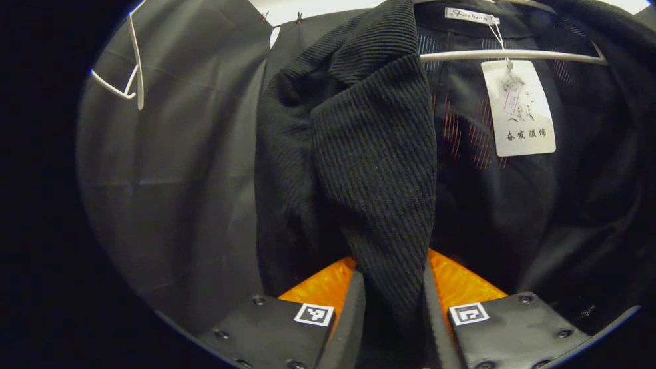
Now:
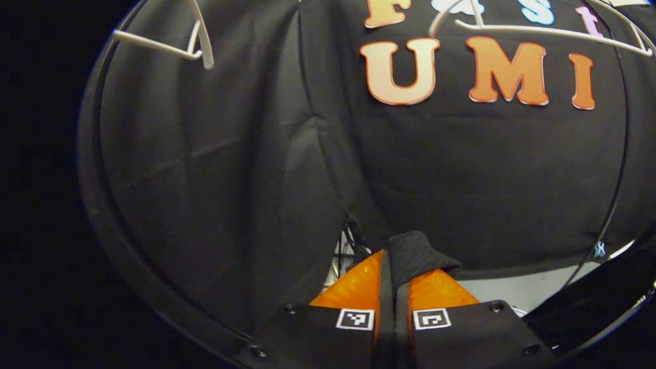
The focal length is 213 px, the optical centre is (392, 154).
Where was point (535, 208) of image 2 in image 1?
hidden
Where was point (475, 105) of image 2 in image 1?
hidden
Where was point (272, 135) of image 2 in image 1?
[217, 183]
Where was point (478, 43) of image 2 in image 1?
hidden
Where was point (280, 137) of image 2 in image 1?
[226, 186]
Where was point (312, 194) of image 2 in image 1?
[251, 247]
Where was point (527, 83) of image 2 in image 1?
hidden
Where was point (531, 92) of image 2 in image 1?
hidden
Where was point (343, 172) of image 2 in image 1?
hidden
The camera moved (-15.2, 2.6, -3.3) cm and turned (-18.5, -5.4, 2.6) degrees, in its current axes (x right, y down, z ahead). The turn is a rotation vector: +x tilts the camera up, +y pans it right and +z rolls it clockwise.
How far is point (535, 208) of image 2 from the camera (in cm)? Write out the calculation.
In image 1: hidden, so can't triangulate
Estimated depth ≈ 75.7 cm
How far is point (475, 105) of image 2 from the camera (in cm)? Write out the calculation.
In image 1: hidden, so can't triangulate
Estimated depth ≈ 76.5 cm
